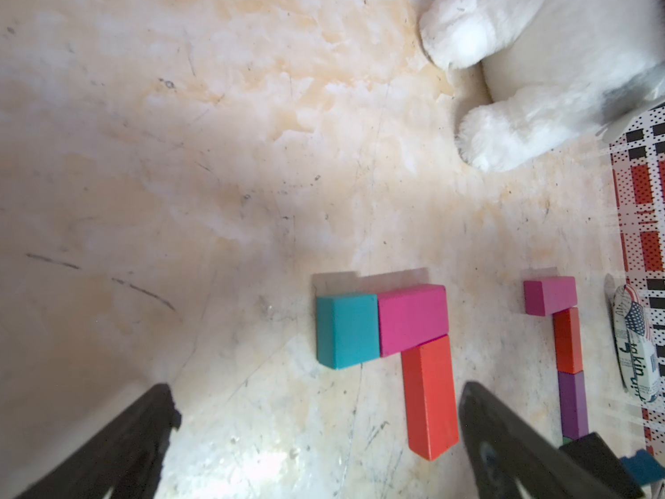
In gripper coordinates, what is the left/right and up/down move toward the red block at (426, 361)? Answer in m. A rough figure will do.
right: 0.07, down: 0.05
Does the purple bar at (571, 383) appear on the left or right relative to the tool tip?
right
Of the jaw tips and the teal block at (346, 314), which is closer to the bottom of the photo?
the jaw tips
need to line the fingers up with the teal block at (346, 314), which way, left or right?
right
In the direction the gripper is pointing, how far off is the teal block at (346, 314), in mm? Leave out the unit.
47
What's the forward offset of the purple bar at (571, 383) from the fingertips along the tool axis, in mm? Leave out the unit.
138
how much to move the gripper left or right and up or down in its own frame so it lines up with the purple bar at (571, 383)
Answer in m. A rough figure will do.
right: 0.26, down: 0.17
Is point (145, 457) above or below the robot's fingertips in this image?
below
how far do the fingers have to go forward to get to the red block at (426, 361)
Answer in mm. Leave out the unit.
59
